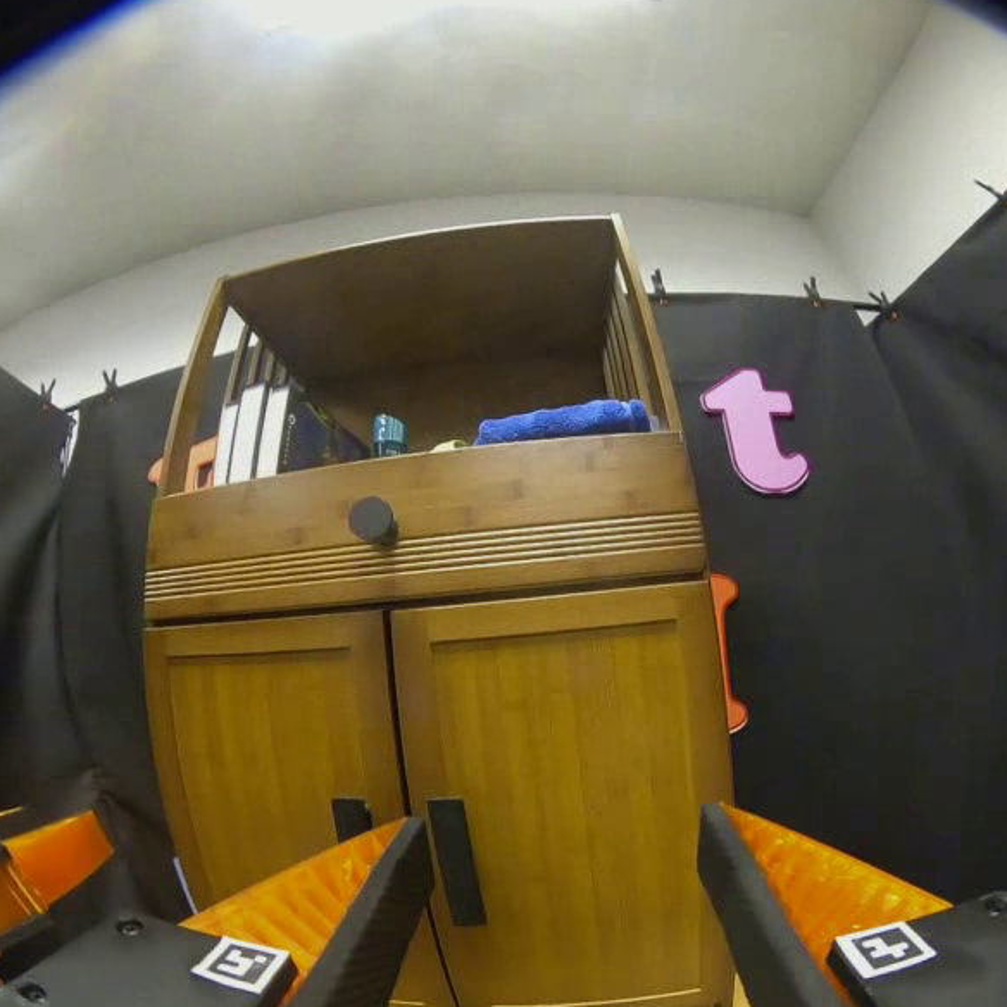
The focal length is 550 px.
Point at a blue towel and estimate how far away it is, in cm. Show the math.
Position in the image: (604, 416)
Opposite edges: (478, 428), (645, 413)
Apparent span = √((645 - 478)² + (428 - 413)²) = 168 px
Real span ≈ 17.7 cm
Depth = focal length × real span / apparent span = 550 × 17.7 / 168 = 57.9 cm
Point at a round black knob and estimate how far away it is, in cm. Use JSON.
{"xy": [375, 523], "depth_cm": 45.0}
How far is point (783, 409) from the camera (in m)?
1.028
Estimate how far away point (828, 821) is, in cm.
87.8
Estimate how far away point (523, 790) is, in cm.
43.9
